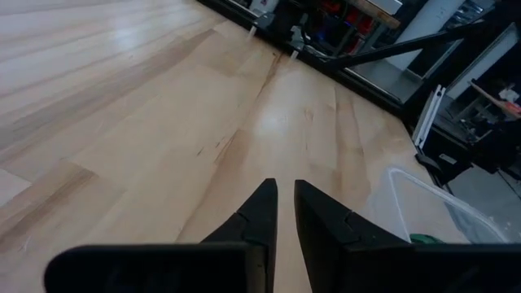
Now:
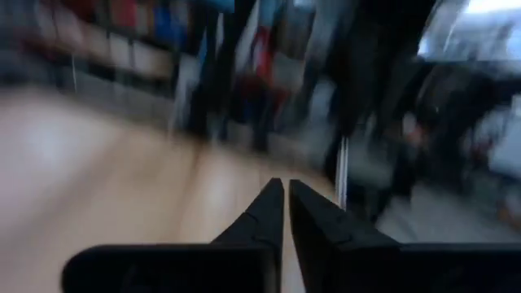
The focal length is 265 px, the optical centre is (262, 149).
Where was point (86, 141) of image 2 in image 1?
[174, 26]
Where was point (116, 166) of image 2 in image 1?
[200, 56]
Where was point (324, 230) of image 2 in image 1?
on the gripper
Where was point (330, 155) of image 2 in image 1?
[415, 101]
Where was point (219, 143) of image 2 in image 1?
[298, 62]
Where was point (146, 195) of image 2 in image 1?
[227, 89]
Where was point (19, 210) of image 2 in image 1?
[119, 70]
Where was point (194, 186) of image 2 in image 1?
[272, 94]
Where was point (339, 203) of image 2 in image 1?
[413, 153]
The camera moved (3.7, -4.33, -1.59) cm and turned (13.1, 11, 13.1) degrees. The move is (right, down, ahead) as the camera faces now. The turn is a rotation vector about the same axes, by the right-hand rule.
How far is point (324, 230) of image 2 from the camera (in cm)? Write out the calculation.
Match in image 1: it moves with the camera, so can't triangulate
Depth ~ 6.5 cm
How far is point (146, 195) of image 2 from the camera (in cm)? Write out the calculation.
Match in image 1: (227, 89)
Lens distortion: small
With the camera's turn undone = (227, 89) rotated by (-13.1, -11, -13.1) degrees = (169, 164)
Disparity in y = 164 - 195 = -31 px
Pixels from centre = 164 - 149 = 15 px
Depth = (focal length * move down - pixels from centre * move ahead) / disparity = (265 * (-4.33) - 15 * (-1.59)) / (-31) = (-1147.45 - (-23.85)) / (-31) = -1123.6 / (-31) = 36.2 cm
